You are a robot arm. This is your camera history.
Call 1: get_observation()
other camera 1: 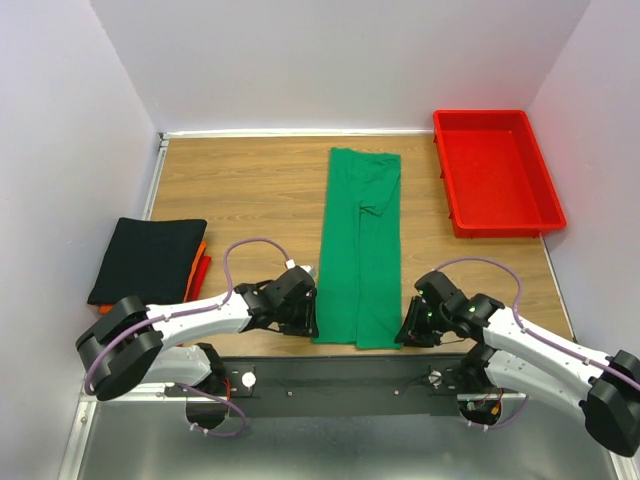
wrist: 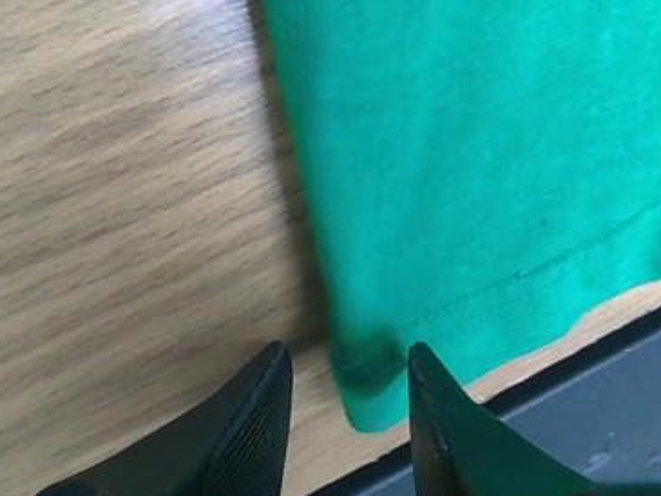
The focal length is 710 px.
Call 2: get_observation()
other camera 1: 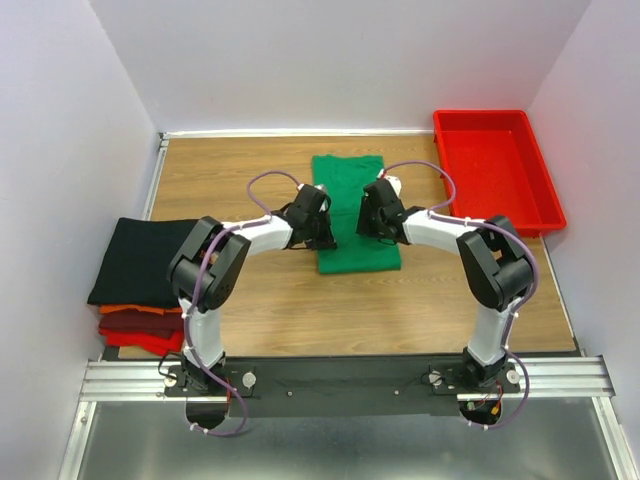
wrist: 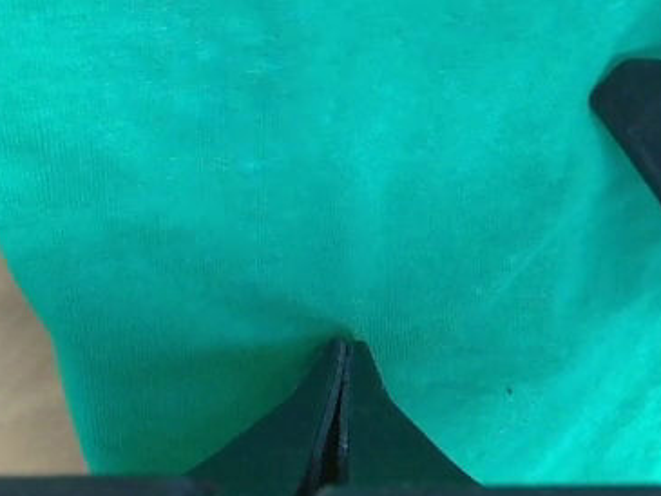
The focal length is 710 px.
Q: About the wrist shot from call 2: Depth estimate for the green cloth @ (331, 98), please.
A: around 126 millimeters
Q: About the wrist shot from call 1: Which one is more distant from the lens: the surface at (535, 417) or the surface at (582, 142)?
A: the surface at (535, 417)
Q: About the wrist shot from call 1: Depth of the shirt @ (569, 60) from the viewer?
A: around 138 millimeters
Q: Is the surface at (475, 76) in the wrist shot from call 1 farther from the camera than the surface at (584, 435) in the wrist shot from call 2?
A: no
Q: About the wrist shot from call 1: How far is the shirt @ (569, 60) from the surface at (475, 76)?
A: around 22 millimeters
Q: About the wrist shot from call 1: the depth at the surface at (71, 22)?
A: around 105 millimeters
